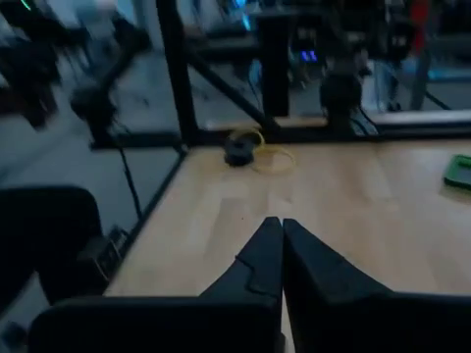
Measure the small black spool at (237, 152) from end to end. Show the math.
Physical size ≈ 5.8 cm
Endpoints: (225, 152), (252, 152)
Apparent size = 252 − 225 = 27 px
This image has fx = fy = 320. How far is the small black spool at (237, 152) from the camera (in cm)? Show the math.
Distance from the camera = focal length × physical size / apparent size = 320 × 5.8 / 27 = 68.7 cm
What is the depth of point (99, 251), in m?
0.41
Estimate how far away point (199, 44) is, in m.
1.08
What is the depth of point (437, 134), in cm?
73.2
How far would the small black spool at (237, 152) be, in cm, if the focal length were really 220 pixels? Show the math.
Distance from the camera = focal length × physical size / apparent size = 220 × 5.8 / 27 = 47.3 cm
